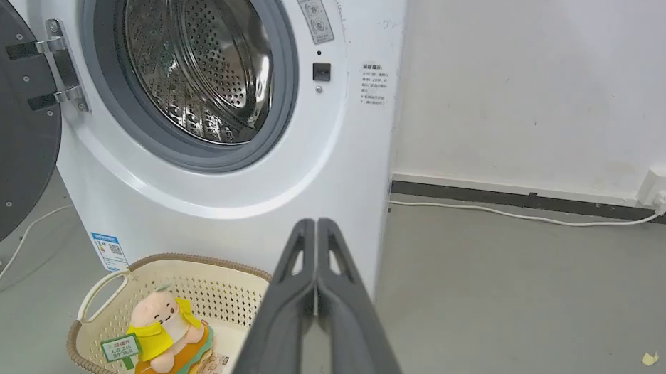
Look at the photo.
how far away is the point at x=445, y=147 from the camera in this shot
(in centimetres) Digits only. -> 100.9
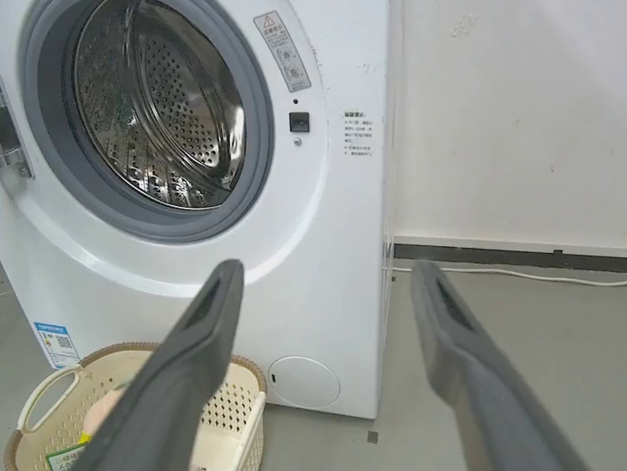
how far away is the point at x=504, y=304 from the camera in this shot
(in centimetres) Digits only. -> 93.5
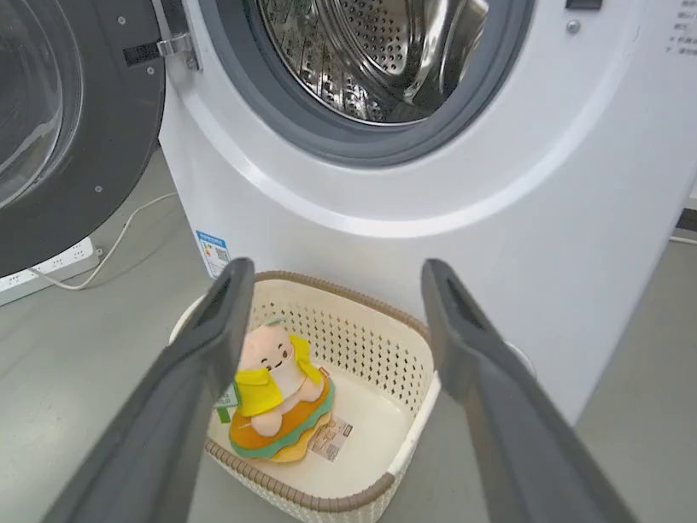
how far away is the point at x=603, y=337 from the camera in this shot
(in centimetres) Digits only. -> 41.4
